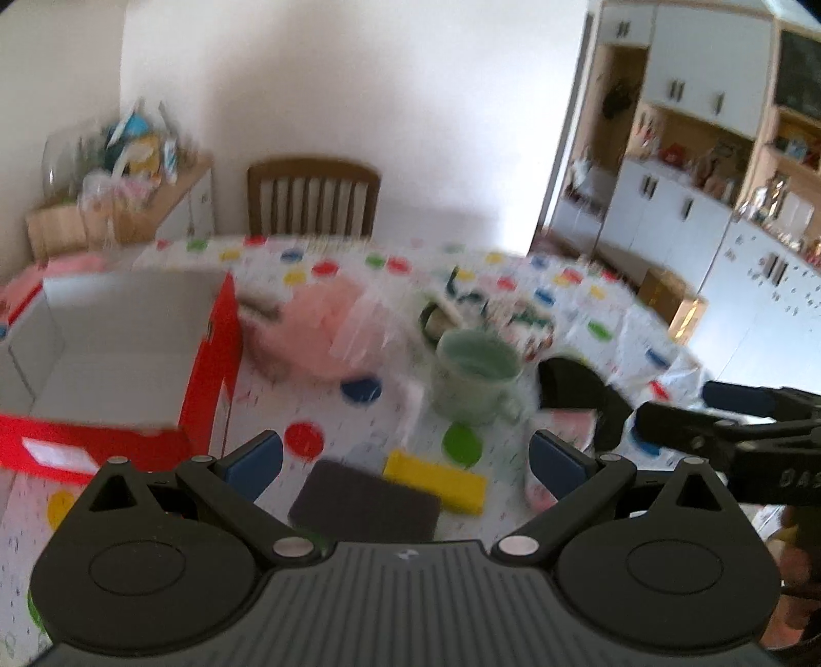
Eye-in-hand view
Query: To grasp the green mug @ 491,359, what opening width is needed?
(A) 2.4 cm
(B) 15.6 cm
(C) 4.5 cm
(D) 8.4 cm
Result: (D) 8.4 cm
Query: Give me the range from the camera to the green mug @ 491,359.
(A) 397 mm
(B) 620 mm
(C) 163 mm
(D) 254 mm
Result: (A) 397 mm
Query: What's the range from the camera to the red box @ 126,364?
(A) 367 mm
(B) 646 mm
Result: (A) 367 mm
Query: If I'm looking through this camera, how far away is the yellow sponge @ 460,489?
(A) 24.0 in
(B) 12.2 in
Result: (B) 12.2 in
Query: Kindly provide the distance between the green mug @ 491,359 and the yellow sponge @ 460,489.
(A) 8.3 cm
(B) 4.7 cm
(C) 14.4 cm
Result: (C) 14.4 cm
